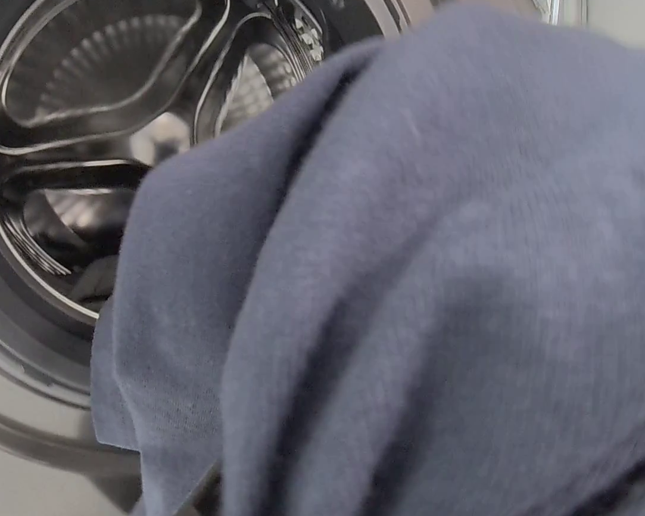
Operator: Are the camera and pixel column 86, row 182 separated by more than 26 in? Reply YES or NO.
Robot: NO
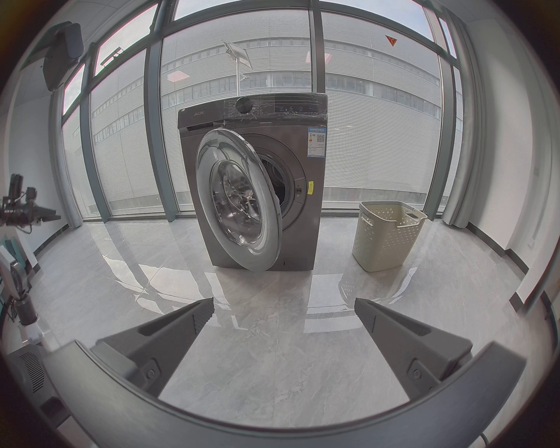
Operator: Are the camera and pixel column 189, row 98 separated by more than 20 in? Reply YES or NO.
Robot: YES
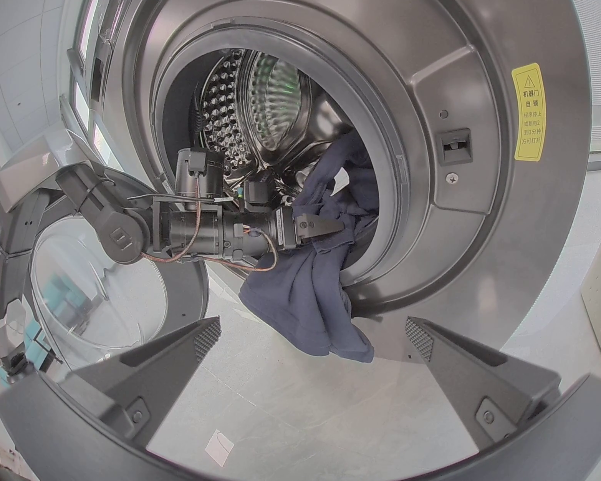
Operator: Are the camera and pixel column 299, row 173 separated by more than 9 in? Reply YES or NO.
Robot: YES
